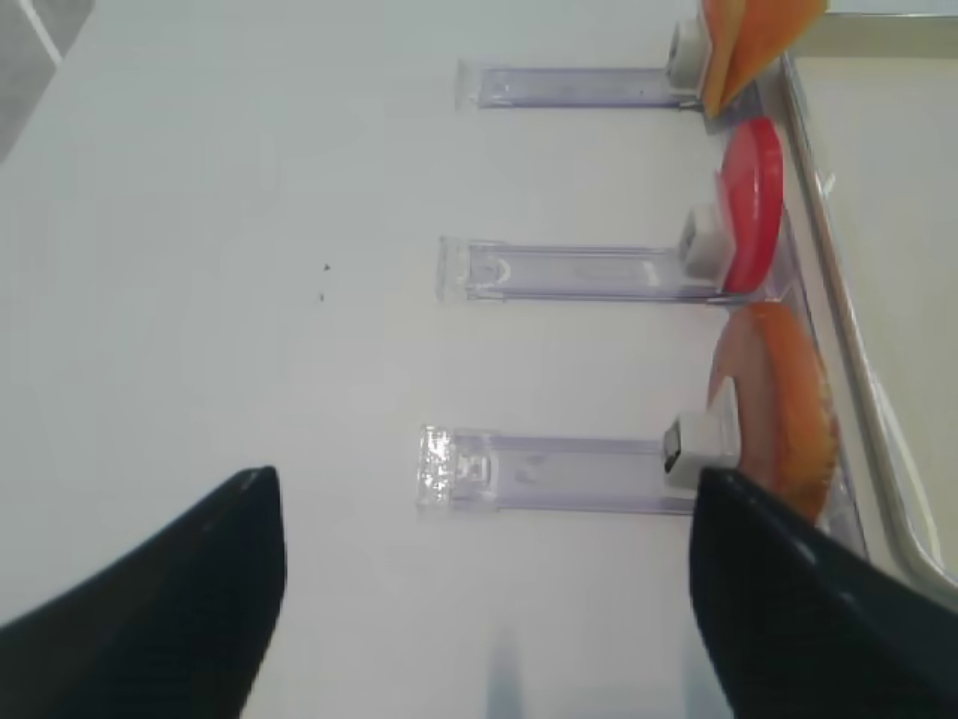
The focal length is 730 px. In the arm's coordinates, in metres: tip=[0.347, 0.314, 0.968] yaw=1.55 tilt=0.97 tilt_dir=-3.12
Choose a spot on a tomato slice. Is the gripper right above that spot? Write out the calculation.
Tomato slice: at (752, 202)
Where the gripper would land: (514, 685)
Offset right in the picture: about 0.114 m
Offset up in the picture: about 0.182 m
Picture right, in the arm's axes = (cos(yaw), sin(yaw)) = (cos(1.55), sin(1.55)) = (0.021, 1.000)
Picture up, in the arm's axes = (-sin(yaw), cos(yaw)) = (-1.000, 0.021)
Move = offset right * picture right + offset up * picture up = 0.114 * (0.021, 1.000) + 0.182 * (-1.000, 0.021) = (-0.180, 0.118) m
Target = tip + move = (0.347, 0.314) + (-0.180, 0.118) = (0.167, 0.432) m
Length of the move = sqrt((-0.180)^2 + 0.118^2) = 0.215 m
Lined up (within 0.02 m)? 0.215 >= 0.02, so no
